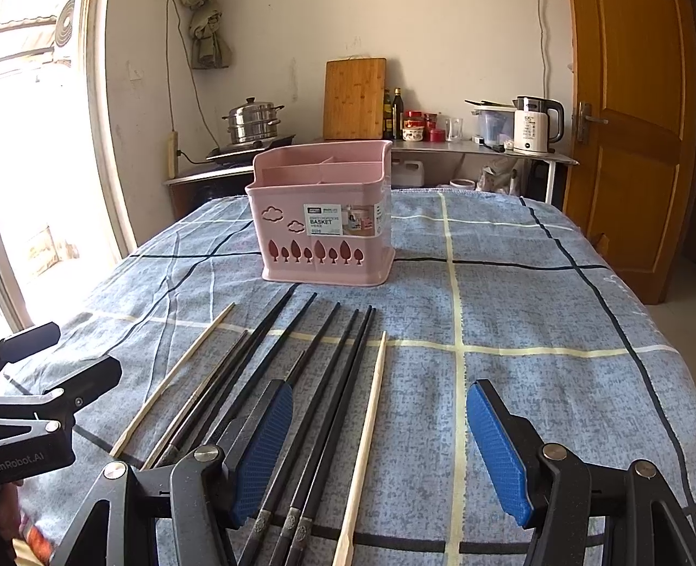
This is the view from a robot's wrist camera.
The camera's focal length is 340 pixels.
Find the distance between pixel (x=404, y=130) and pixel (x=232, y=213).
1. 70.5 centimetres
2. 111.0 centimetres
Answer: 2.
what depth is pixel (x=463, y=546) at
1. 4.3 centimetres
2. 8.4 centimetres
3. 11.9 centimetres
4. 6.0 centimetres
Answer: 3.
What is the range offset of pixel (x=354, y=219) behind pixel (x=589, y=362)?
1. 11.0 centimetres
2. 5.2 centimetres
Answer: 1.
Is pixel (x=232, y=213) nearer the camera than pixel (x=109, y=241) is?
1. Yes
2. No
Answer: 1.
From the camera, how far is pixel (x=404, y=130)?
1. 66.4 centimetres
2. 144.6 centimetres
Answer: 2.
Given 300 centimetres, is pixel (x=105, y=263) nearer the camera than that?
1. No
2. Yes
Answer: 2.
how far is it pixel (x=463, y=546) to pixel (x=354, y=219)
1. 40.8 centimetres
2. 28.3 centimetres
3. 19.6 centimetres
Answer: 2.
